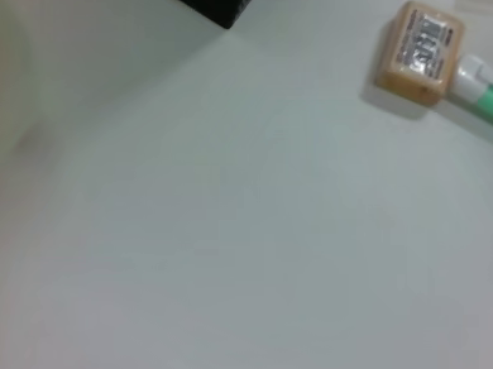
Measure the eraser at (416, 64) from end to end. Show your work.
Real size ~ 3.4 cm
Opposite edges: (403, 98), (439, 12)
Size in the image = sqrt((439 - 403)**2 + (98 - 12)**2) = 93 px
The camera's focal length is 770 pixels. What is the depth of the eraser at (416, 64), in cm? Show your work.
Depth = focal length * real size / size in the image = 770 * 3.4 / 93 = 28.2 cm
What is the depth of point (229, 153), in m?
0.26
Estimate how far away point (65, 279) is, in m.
0.23
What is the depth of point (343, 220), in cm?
25.1
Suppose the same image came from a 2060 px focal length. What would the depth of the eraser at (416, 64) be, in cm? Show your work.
Depth = focal length * real size / size in the image = 2060 * 3.4 / 93 = 75.3 cm
